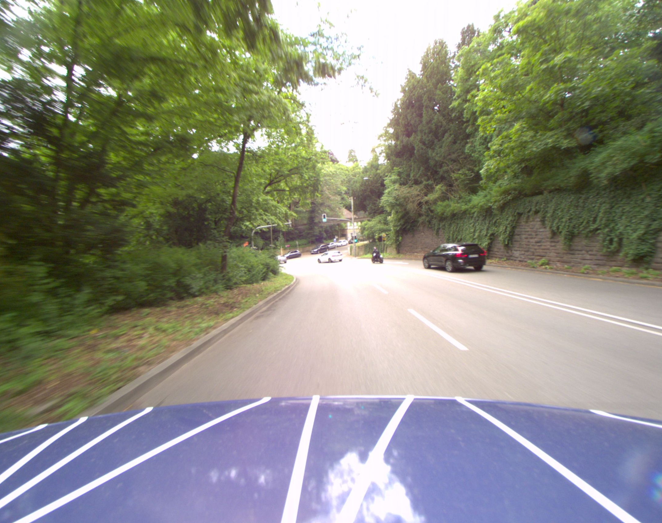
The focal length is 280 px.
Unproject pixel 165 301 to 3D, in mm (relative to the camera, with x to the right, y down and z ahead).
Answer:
(-5422, 1310, 8838)

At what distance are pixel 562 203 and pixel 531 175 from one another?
668cm

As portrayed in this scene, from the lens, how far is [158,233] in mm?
14899

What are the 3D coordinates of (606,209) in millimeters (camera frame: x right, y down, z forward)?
(10777, -2032, 11507)

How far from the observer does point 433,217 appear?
87.0 feet

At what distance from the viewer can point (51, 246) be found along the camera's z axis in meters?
5.44

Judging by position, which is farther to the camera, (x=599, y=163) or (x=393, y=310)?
(x=599, y=163)

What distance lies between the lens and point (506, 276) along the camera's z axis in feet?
45.8

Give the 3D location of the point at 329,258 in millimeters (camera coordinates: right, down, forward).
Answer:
(-267, -385, 35933)

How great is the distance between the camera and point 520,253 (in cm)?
1687

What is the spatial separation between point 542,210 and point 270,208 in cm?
1508

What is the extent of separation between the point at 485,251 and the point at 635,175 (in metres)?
5.81

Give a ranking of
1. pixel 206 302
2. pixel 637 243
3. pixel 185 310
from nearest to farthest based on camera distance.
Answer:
pixel 185 310 → pixel 206 302 → pixel 637 243

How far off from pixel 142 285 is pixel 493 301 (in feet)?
32.2

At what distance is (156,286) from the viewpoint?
7.18 m

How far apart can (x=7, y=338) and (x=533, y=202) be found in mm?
20089

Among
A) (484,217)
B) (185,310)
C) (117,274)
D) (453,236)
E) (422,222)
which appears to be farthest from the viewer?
(422,222)

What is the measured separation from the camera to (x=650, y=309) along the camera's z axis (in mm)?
7203

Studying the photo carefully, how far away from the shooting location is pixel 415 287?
12386mm

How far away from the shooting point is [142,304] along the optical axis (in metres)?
7.45

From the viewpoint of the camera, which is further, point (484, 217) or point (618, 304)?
point (484, 217)

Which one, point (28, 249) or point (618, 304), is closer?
point (28, 249)

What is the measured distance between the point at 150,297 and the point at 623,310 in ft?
38.8
